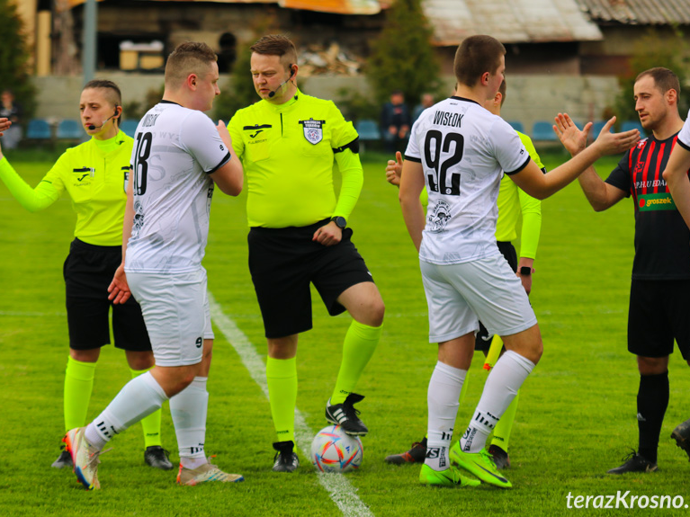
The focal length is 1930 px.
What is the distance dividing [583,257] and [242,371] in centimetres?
1264

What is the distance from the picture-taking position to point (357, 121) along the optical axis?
189 ft

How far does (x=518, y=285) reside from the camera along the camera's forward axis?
31.3 feet

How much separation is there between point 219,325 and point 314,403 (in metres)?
5.94

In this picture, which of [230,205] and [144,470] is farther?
[230,205]

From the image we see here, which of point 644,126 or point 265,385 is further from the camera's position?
point 265,385

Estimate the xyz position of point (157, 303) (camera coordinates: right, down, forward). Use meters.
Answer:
(-0.91, 0.22, 9.41)

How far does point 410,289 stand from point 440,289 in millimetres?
13508

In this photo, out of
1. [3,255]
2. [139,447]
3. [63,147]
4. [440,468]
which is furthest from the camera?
[63,147]

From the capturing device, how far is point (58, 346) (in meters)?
17.6

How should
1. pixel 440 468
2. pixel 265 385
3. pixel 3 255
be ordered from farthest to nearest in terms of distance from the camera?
pixel 3 255
pixel 265 385
pixel 440 468

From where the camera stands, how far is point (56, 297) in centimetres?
2235

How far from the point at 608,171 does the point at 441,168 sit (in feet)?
129

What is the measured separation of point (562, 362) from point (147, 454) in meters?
6.23

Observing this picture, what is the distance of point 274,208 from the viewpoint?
432 inches

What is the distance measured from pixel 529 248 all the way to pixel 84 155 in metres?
2.73

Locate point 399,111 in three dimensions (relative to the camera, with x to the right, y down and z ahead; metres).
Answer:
(1.51, -4.05, 53.14)

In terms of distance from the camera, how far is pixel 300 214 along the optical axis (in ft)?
36.0

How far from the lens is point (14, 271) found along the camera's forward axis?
2542 centimetres

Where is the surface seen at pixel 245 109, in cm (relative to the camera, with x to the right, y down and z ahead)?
(-59, -89, 1147)

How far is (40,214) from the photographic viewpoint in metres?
35.0

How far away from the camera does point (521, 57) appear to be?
66.3 metres

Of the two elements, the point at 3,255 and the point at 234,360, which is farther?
the point at 3,255
